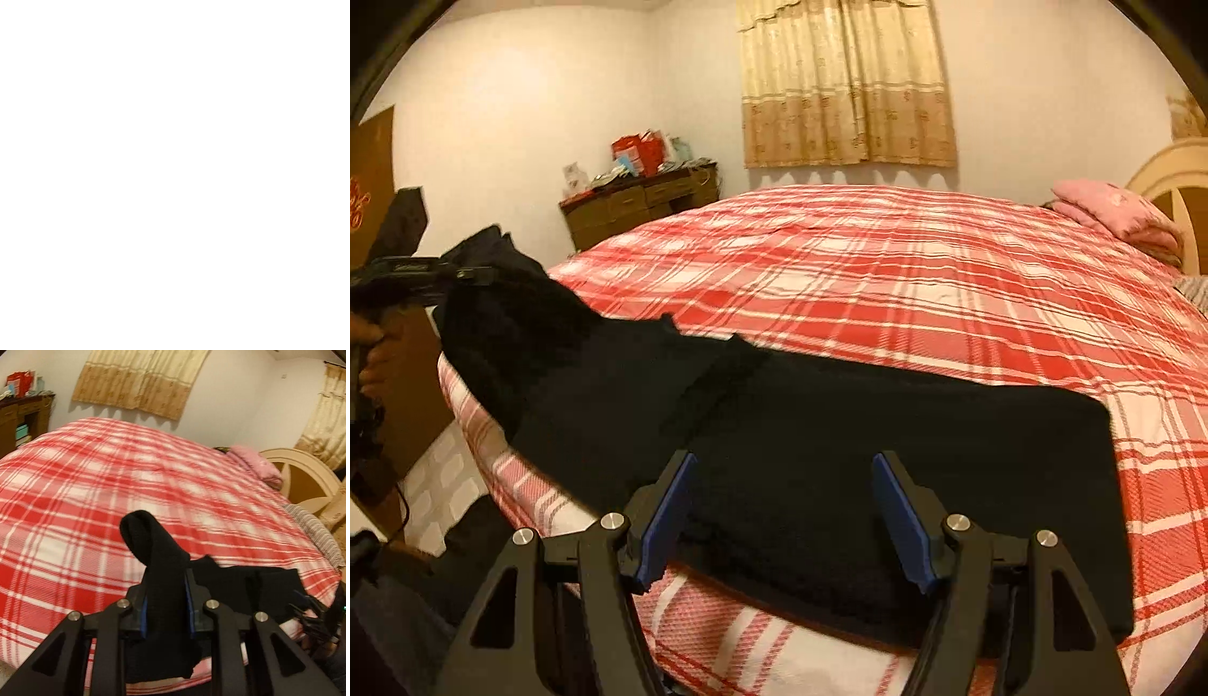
depth to the bed at <885, 278> - 34.8 cm
closer to camera (the spot at pixel <537, 249> vs the spot at pixel <738, 152>) - the spot at pixel <537, 249>
depth to the spot at pixel <680, 183> - 208.2 cm
the spot at pixel <601, 246> camera range - 65.9 cm
Distance (the spot at pixel <680, 183>, the bed at <885, 278>) - 232.0 cm
